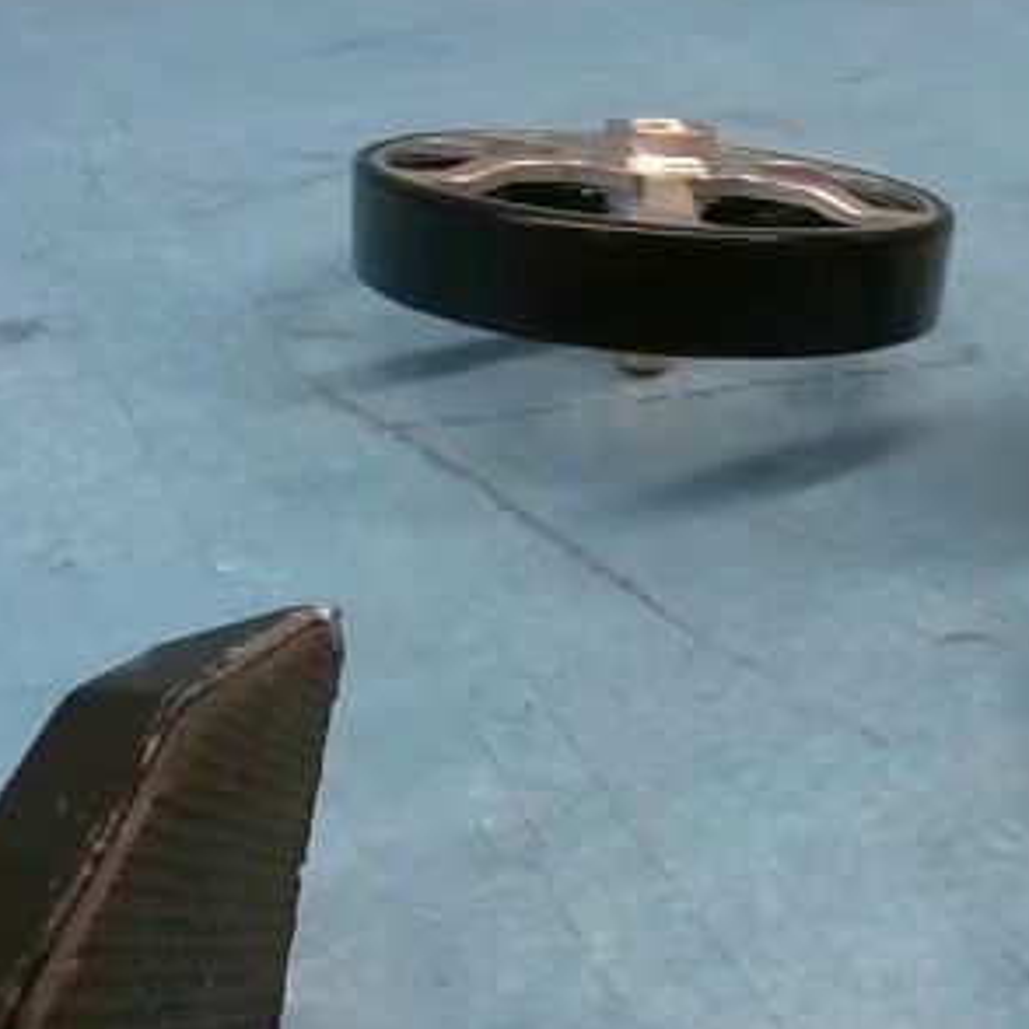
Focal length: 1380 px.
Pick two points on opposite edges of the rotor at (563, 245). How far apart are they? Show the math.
Physical size ≈ 8.0 cm
Endpoints: (355, 245), (946, 245)
Size in the image = 946 − 355 = 591 px
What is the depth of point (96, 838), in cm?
7.0
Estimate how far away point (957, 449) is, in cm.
20.7
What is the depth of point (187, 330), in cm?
21.2
